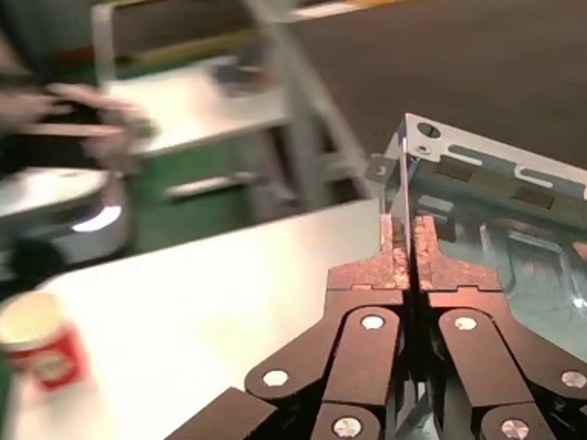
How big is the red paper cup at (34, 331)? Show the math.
Physical size: about 12.5 cm
Endpoints: (5, 302), (81, 378)
Size in pixels = sqrt((81 - 5)^2 + (378 - 302)^2) = 107 px
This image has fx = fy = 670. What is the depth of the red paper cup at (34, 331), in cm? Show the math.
Distance from the camera = focal length * physical size / size in pixels = 670 * 12.5 / 107 = 78.3 cm
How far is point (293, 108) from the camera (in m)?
1.23
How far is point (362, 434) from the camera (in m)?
0.09
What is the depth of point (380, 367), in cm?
10.3
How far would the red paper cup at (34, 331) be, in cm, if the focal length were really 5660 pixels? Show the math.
Distance from the camera = focal length * physical size / size in pixels = 5660 * 12.5 / 107 = 661.2 cm
